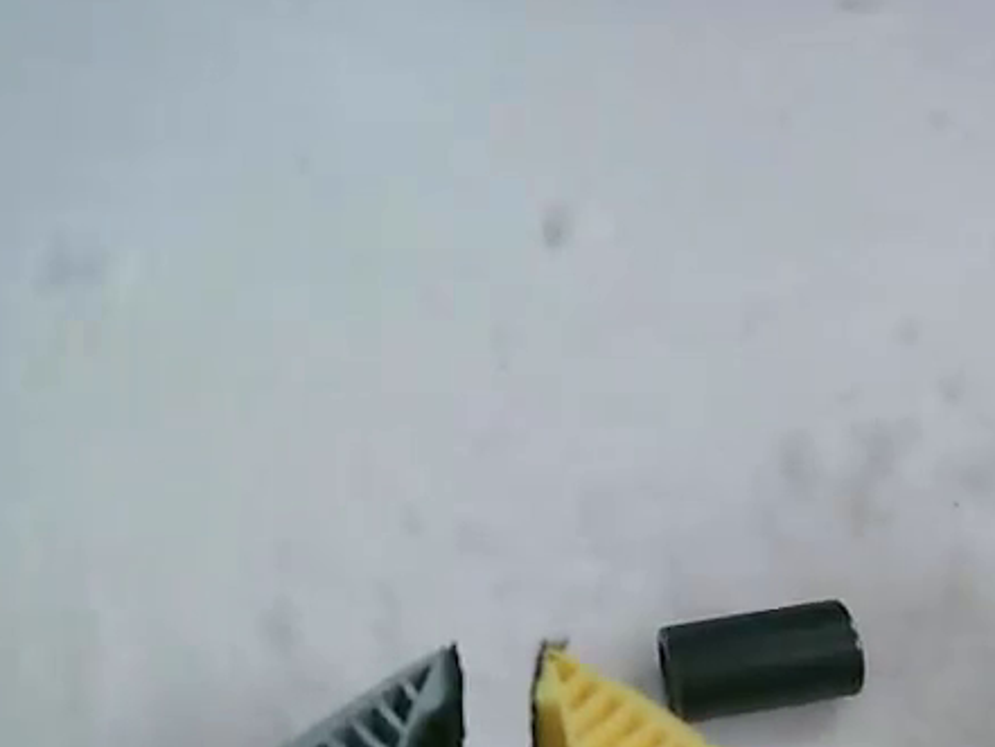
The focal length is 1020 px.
Prompt: I'm curious how wide the loose sleeve is. Give it in mm. Digits only.
Response: 17

Prompt: The loose sleeve: how long? Give it in mm. Digits only.
Response: 35

Prompt: From the camera, how far is the loose sleeve? Give it in mm. Digits only.
Response: 174

